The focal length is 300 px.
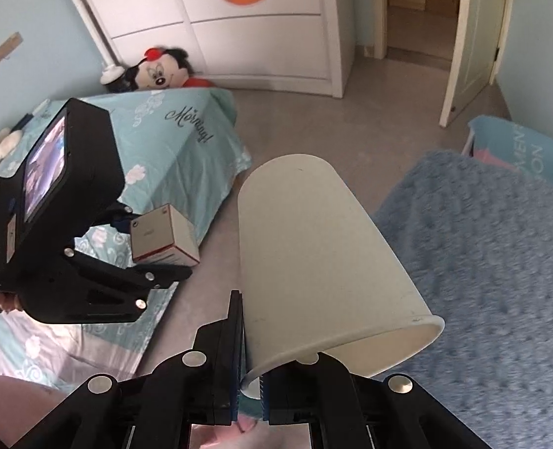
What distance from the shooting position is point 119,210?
216mm

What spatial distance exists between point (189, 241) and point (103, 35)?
7.703 ft

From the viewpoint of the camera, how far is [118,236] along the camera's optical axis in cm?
70.3

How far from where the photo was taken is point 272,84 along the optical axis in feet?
5.339

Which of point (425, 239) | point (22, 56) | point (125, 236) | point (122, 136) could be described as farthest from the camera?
point (22, 56)

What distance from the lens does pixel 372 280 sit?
9.2 centimetres

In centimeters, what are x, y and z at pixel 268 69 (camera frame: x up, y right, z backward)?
(88.4, -3.1, -157.4)

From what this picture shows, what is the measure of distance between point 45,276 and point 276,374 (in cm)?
13.0

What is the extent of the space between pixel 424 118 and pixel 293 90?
0.749 meters

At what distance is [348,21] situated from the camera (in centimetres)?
136.7

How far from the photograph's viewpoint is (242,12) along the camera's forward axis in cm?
129.7

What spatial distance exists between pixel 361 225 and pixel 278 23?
61.64 inches

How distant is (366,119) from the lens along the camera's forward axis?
1.408 meters

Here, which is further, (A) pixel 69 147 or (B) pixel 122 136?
(B) pixel 122 136

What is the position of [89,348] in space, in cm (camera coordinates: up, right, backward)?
(-30.5, -44.9, -58.8)

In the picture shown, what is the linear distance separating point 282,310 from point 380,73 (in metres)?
1.914

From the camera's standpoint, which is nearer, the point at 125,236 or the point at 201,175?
the point at 125,236

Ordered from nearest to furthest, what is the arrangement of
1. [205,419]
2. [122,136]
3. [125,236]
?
[205,419] → [125,236] → [122,136]

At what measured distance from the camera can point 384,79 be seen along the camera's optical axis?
1.581 metres

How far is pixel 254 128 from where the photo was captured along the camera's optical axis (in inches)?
57.77

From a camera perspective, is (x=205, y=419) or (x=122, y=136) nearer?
(x=205, y=419)

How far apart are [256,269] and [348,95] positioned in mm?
1640

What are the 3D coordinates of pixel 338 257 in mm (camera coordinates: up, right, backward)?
(-11, 21, -101)
